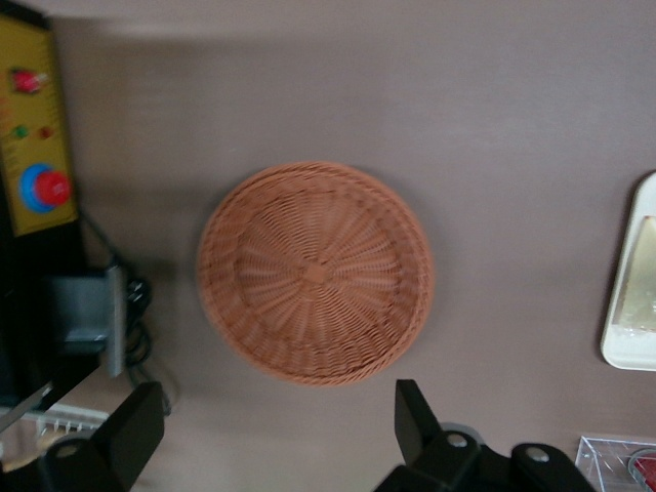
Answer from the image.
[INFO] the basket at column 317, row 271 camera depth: 531 millimetres
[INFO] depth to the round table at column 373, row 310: Not visible
